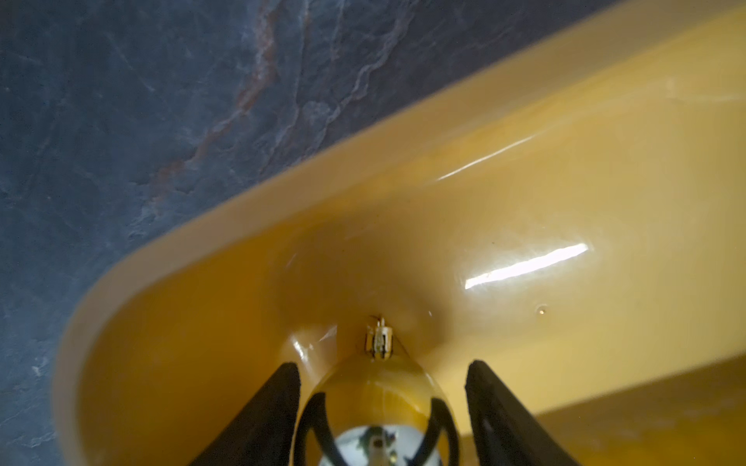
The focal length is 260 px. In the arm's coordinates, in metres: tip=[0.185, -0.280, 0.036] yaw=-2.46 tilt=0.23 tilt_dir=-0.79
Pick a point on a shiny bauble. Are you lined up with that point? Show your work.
Shiny bauble: at (375, 399)
Spot straight below the gripper: (377, 347)
Error right in the picture ≈ 0.001 m
Error up in the picture ≈ 0.012 m (measured in the arm's xy plane; from this camera angle, the point appears below the landing spot)
Picture right, in the arm's axes = (cos(yaw), sin(yaw)) = (cos(-2.46), sin(-2.46)) = (-0.777, -0.630)
Picture up, in the arm's axes = (-sin(yaw), cos(yaw)) = (0.630, -0.777)
Move = error right * picture right + error up * picture up = 0.001 * (-0.777, -0.630) + 0.012 * (0.630, -0.777) = (0.007, -0.010) m
Target = tip + move = (0.185, -0.280) + (0.007, -0.010) = (0.192, -0.290) m
Length of the move = sqrt(0.007^2 + (-0.010)^2) = 0.012 m
Lined up (within 0.02 m)? 0.012 < 0.02, so yes
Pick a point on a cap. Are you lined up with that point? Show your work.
Cap: at (379, 338)
Spot straight below the gripper: (377, 347)
Error right in the picture ≈ 0.001 m
Error up in the picture ≈ 0.003 m
Picture right, in the arm's axes = (cos(yaw), sin(yaw)) = (cos(-2.46), sin(-2.46)) = (-0.777, -0.630)
Picture up, in the arm's axes = (-sin(yaw), cos(yaw)) = (0.630, -0.777)
Move = error right * picture right + error up * picture up = 0.001 * (-0.777, -0.630) + 0.003 * (0.630, -0.777) = (0.001, -0.003) m
Target = tip + move = (0.185, -0.280) + (0.001, -0.003) = (0.186, -0.283) m
Length of the move = sqrt(0.001^2 + (-0.003)^2) = 0.003 m
Lined up (within 0.02 m)? 0.003 < 0.02, so yes
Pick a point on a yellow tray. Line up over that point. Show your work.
Yellow tray: at (525, 181)
Spot straight below the gripper: (377, 347)
Error right in the picture ≈ 0.055 m
Error up in the picture ≈ 0.065 m
Picture right, in the arm's axes = (cos(yaw), sin(yaw)) = (cos(-2.46), sin(-2.46)) = (-0.777, -0.630)
Picture up, in the arm's axes = (-sin(yaw), cos(yaw)) = (0.630, -0.777)
Move = error right * picture right + error up * picture up = 0.055 * (-0.777, -0.630) + 0.065 * (0.630, -0.777) = (-0.002, -0.085) m
Target = tip + move = (0.185, -0.280) + (-0.002, -0.085) = (0.183, -0.365) m
Length of the move = sqrt((-0.002)^2 + (-0.085)^2) = 0.085 m
Lined up before the move (within 0.02 m)? 0.085 >= 0.02, so no
